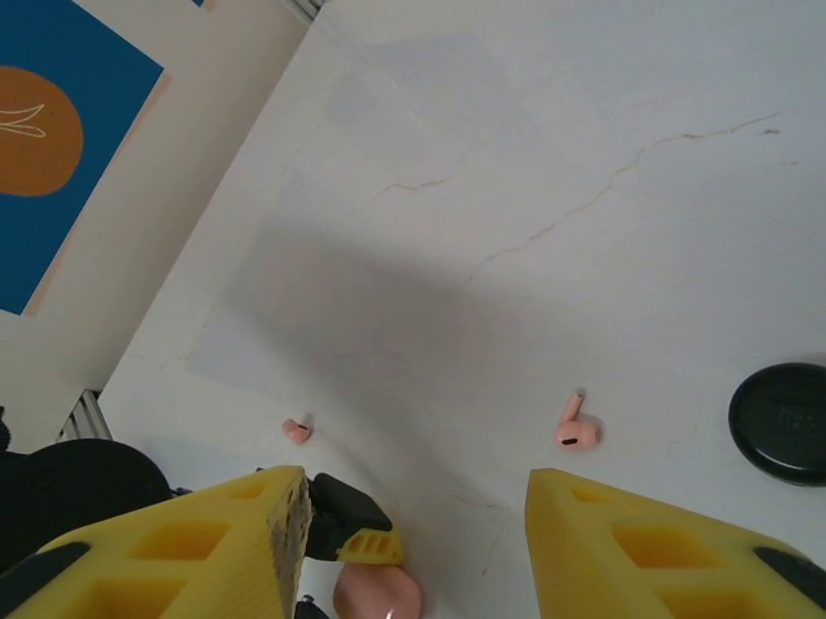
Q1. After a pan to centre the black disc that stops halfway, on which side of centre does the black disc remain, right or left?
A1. right

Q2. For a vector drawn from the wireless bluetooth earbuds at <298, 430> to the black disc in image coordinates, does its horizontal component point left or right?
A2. right

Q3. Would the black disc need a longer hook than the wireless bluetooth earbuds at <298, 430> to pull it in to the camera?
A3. no

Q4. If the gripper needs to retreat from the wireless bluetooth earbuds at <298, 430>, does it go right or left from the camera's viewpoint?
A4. right

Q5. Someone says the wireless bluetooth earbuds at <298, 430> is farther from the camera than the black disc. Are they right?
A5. yes

